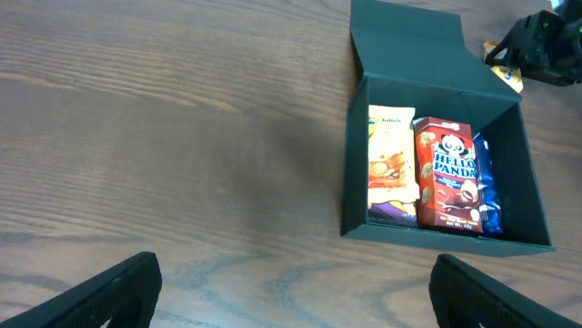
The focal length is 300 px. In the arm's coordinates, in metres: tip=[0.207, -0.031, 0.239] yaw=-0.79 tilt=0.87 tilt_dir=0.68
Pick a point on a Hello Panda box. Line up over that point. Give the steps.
Hello Panda box: at (446, 149)
Going straight down, the gripper lands at: (265, 286)
Gap right in the picture ≈ 0.210 m
Gap up in the picture ≈ 0.154 m
Picture right, in the arm's axes = (cos(yaw), sin(yaw)) = (cos(-0.79), sin(-0.79)) = (0.704, -0.710)
Picture up, in the arm's axes = (-sin(yaw), cos(yaw)) = (0.710, 0.704)
Move = gap right × picture right + gap up × picture up = 0.210 × (0.704, -0.710) + 0.154 × (0.710, 0.704) = (0.257, -0.041) m
New position = tip + move = (0.207, -0.031) + (0.257, -0.041) = (0.464, -0.072) m
Distance to move = √(0.257² + (-0.041)²) = 0.260 m
Lined up before moving (within 0.02 m)? 0.260 ≥ 0.02, so no
